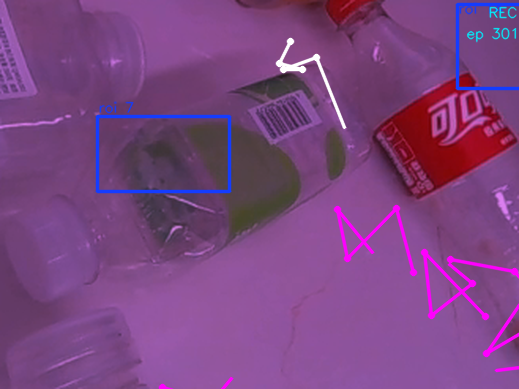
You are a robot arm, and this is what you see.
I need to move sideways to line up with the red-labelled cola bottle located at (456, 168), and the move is 0.126 m right.
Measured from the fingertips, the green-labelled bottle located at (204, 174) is 0.131 m away.
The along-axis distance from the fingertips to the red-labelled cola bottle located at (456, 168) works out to 0.206 m.
